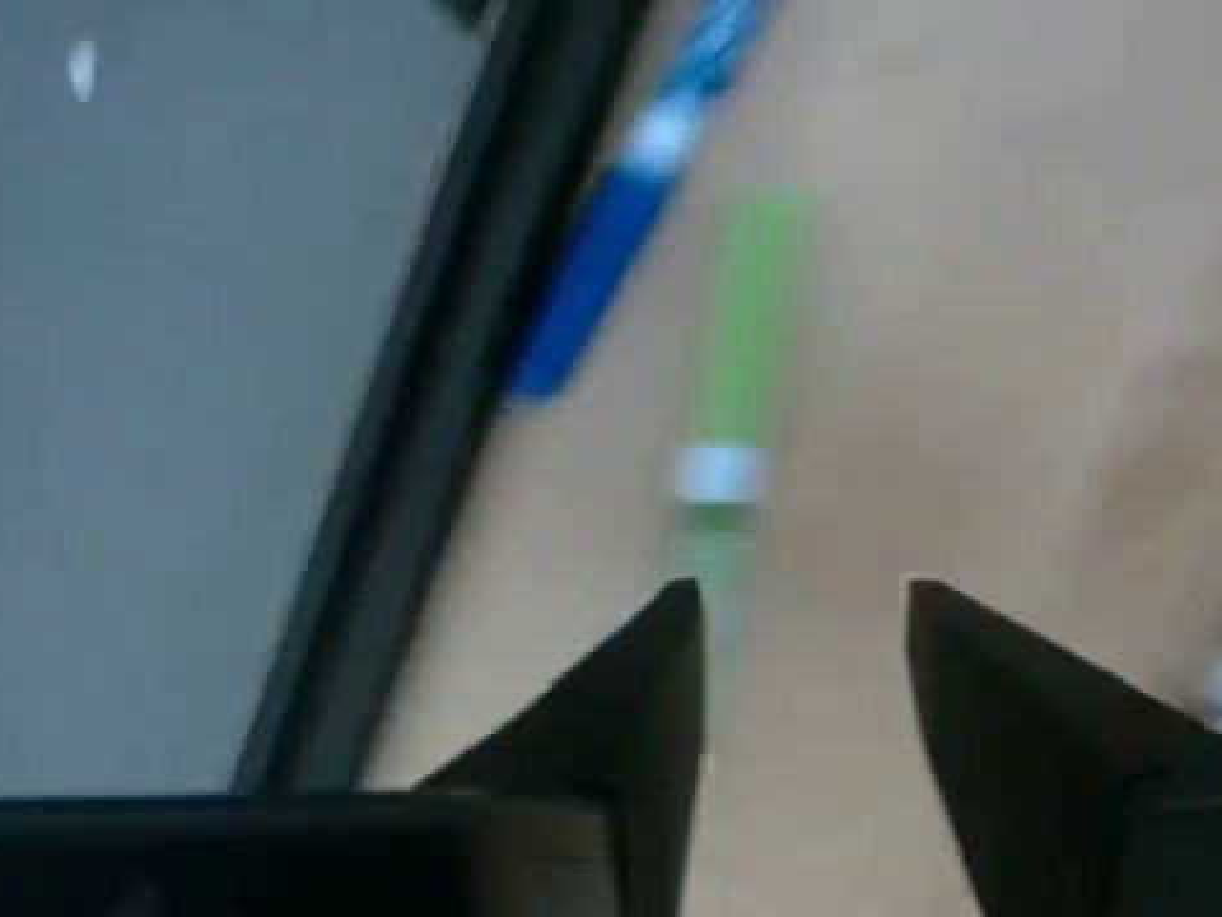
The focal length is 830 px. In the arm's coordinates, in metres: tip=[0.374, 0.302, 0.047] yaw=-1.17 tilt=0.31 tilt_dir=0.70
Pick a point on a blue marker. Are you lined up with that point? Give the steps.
Blue marker: at (627, 217)
Spot straight below the gripper: (800, 560)
Error right in the image ≈ -0.030 m
Error up in the image ≈ 0.062 m
Image right, in the arm's axes = (cos(yaw), sin(yaw)) = (cos(-1.17), sin(-1.17)) = (0.390, -0.921)
Image up, in the arm's axes = (-sin(yaw), cos(yaw)) = (0.921, 0.390)
Move = error right × image right + error up × image up = -0.030 × (0.390, -0.921) + 0.062 × (0.921, 0.390) = (0.045, 0.052) m
New position = tip + move = (0.374, 0.302) + (0.045, 0.052) = (0.419, 0.354) m
Distance to move = √(0.045² + 0.052²) = 0.069 m
Lined up (within 0.02 m)? 0.069 ≥ 0.02, so no
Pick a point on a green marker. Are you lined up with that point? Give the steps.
Green marker: at (729, 383)
Spot straight below the gripper: (800, 560)
Error right in the image ≈ -0.012 m
Error up in the image ≈ 0.032 m
Image right, in the arm's axes = (cos(yaw), sin(yaw)) = (cos(-1.17), sin(-1.17)) = (0.390, -0.921)
Image up, in the arm's axes = (-sin(yaw), cos(yaw)) = (0.921, 0.390)
Move = error right × image right + error up × image up = -0.012 × (0.390, -0.921) + 0.032 × (0.921, 0.390) = (0.025, 0.024) m
New position = tip + move = (0.374, 0.302) + (0.025, 0.024) = (0.399, 0.326) m
Distance to move = √(0.025² + 0.024²) = 0.035 m
Lined up (within 0.02 m)? 0.035 ≥ 0.02, so no
